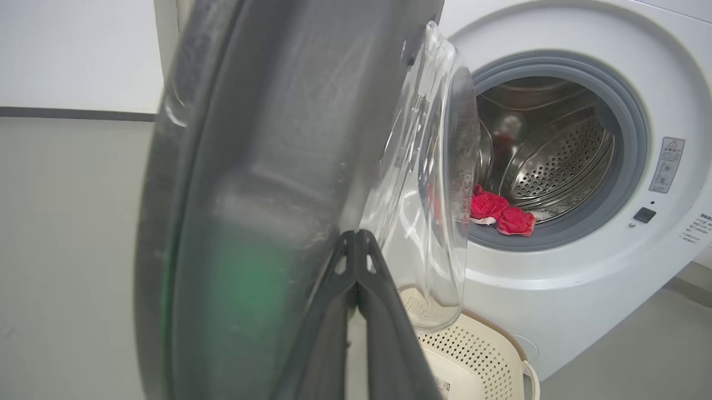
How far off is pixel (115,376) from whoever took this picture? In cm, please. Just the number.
47.9
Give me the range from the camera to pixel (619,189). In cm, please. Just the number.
41.3
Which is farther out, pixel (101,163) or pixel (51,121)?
pixel (51,121)
